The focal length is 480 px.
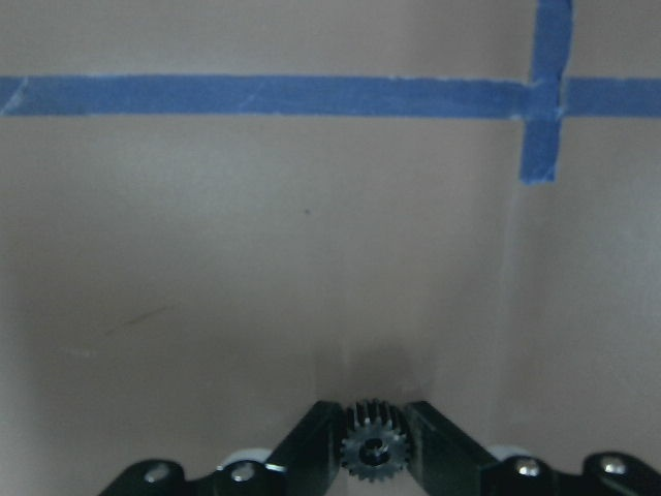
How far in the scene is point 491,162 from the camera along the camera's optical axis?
129mm

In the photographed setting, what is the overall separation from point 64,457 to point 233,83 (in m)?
0.127

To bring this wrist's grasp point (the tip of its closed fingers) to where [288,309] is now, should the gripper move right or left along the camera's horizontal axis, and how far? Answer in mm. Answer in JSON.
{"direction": "left", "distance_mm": 25}

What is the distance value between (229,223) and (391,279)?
0.048 m

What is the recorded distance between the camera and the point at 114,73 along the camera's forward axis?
0.124 m

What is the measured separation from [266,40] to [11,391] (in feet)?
0.420

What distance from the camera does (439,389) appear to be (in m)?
0.145

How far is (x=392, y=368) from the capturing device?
0.144m

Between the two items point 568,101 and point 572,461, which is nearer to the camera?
point 568,101

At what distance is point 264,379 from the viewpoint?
0.144 m

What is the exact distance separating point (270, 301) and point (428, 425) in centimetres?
5.6

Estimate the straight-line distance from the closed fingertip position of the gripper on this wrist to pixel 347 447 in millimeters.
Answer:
23

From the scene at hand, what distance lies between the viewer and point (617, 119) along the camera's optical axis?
0.127m

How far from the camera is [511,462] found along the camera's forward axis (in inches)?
4.04

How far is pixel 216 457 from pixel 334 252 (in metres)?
0.076

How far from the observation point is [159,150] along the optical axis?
0.128 meters

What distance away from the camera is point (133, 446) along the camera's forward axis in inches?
5.88

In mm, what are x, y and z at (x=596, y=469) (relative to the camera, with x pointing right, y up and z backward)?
(54, -46, -99)

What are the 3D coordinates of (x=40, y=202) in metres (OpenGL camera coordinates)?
(-0.081, 0.012, -0.131)

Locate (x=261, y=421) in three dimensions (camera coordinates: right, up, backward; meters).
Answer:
(-0.023, -0.054, -0.147)

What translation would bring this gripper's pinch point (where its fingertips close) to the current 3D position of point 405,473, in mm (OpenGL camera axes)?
(11, -14, 8)

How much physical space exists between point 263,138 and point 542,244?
0.083m

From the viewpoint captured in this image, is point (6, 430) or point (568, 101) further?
point (6, 430)
